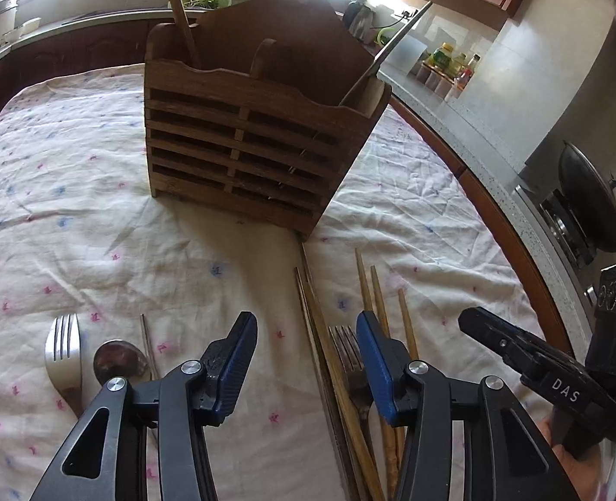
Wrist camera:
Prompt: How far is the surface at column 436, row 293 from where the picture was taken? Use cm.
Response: Approx. 24.1 cm.

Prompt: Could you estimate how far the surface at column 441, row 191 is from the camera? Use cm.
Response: Approx. 37.4 cm.

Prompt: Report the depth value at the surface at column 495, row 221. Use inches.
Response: Approx. 16.4 in.

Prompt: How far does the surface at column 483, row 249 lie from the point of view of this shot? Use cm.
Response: Approx. 32.5 cm.

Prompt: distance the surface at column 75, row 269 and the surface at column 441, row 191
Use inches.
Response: Approx. 17.9 in.

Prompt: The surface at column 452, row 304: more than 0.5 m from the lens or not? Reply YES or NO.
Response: NO.

